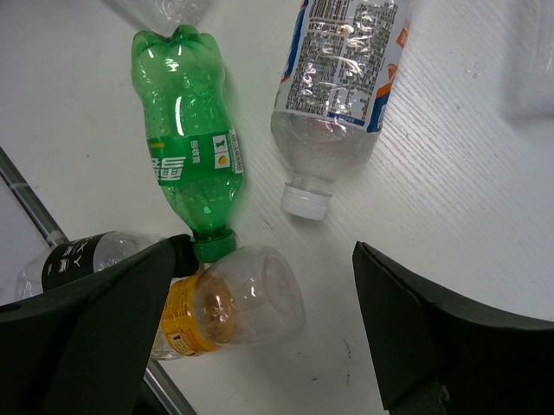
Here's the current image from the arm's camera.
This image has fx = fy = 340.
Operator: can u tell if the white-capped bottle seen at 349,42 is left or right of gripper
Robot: right
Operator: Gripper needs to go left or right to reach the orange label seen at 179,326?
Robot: left
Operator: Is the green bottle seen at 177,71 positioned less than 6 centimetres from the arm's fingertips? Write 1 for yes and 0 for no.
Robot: 0
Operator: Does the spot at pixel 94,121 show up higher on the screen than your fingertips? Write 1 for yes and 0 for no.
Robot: 1
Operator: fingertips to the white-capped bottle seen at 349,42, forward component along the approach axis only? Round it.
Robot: 11 centimetres
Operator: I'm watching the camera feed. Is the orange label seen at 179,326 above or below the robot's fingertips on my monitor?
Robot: below
